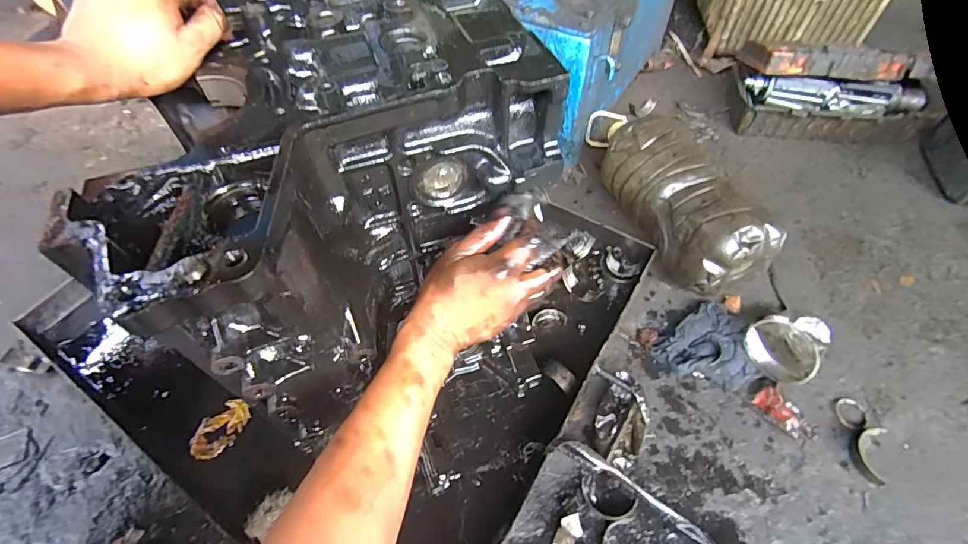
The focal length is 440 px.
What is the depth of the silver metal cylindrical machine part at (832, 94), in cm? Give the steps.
Opposite edges: (740, 89), (927, 100)
Actual span ≈ 39.6 cm
Apparent span = √((927 - 740)² + (100 - 89)²) = 187 px
Distance = focal length × actual span / apparent span = 440 × 39.6 / 187 = 93.2 cm
